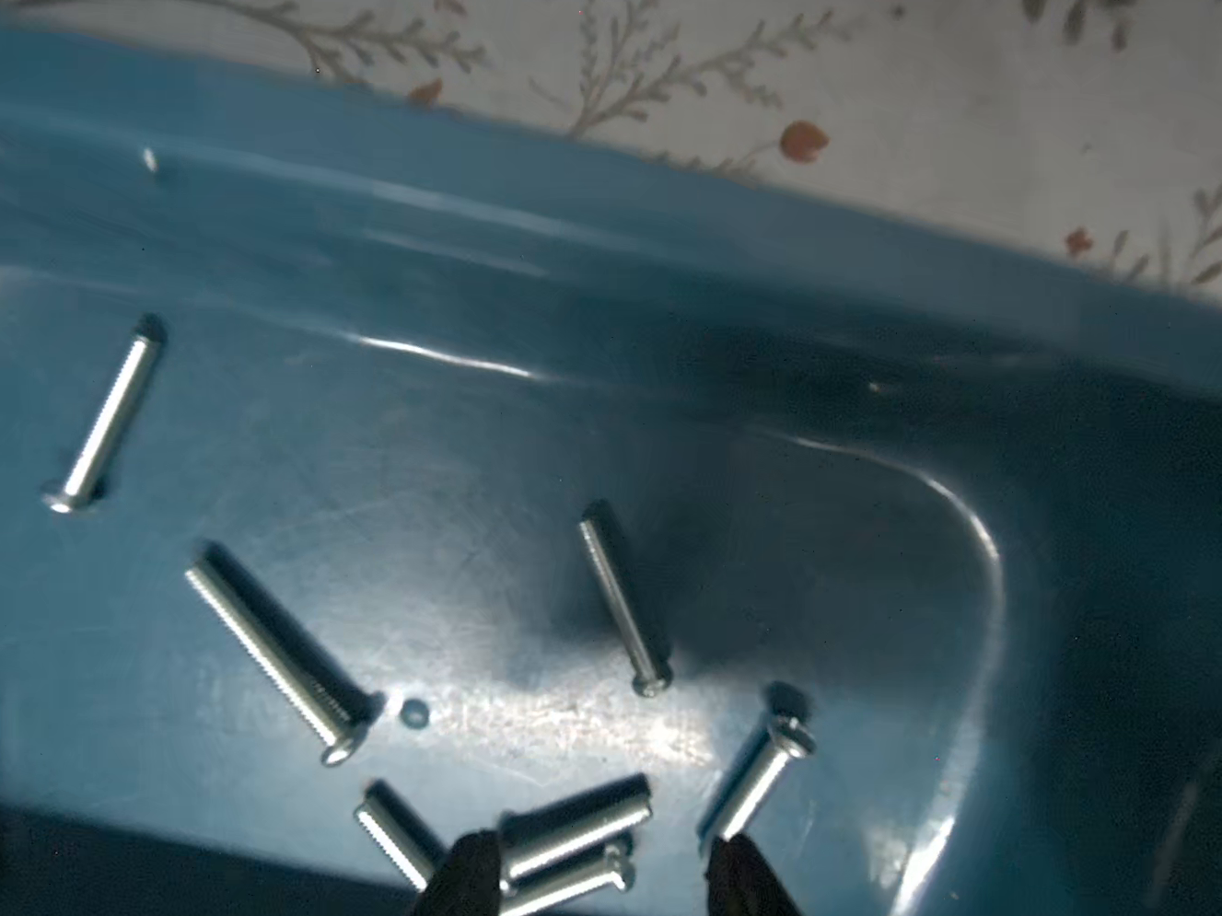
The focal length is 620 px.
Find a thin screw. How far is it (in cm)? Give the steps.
Pixel: (340, 729)
Endpoints: (185, 573), (352, 752)
Size in pixels = sqrt((352 - 185)^2 + (752 - 573)^2) = 245 px
Real size: about 4.3 cm
Distance from the camera = focal length * real size / size in pixels = 620 * 4.3 / 245 = 10.9 cm
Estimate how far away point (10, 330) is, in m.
0.103
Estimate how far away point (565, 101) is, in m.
0.103
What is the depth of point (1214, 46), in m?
0.097
